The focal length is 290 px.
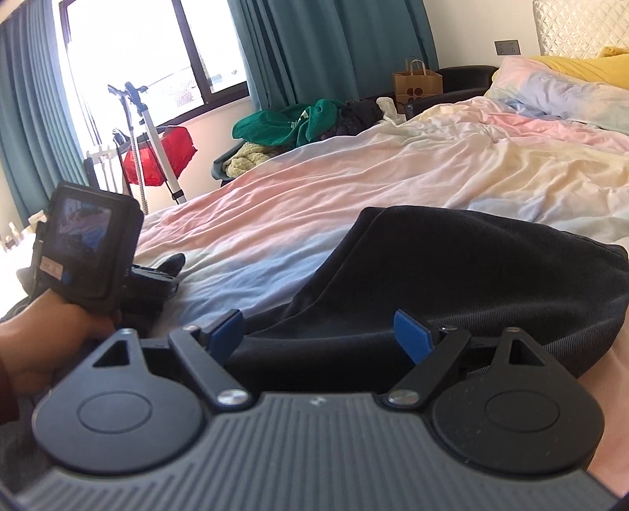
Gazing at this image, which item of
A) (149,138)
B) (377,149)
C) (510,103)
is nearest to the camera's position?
(377,149)

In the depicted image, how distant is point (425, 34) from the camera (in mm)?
1625

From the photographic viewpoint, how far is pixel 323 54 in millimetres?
1563

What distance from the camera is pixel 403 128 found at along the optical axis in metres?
0.669

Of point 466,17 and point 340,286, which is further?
point 466,17

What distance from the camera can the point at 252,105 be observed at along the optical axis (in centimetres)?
165.5

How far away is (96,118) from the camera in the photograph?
1.536m

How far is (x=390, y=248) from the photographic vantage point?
244 mm

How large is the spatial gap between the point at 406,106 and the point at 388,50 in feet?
2.738

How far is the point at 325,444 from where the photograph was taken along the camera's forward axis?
4.3cm

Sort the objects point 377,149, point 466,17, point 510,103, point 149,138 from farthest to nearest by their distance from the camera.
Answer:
point 466,17
point 149,138
point 510,103
point 377,149

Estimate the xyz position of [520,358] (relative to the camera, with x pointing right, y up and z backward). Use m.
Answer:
(0.065, -0.038, -0.072)

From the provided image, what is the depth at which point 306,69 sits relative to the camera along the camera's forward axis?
62.44 inches

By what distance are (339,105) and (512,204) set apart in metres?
1.340

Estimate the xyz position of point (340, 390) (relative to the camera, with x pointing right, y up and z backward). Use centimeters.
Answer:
(1.5, -10.4, -18.6)

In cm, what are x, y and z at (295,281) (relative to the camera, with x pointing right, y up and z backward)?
(-2.6, -4.3, -31.5)

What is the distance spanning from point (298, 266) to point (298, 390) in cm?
17.9

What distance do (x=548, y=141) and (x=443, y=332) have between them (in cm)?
63.8

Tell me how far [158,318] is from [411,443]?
36.1 centimetres

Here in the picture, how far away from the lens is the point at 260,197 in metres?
0.555

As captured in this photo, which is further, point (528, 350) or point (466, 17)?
point (466, 17)

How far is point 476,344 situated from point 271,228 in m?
0.391

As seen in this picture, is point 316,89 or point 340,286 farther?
point 316,89
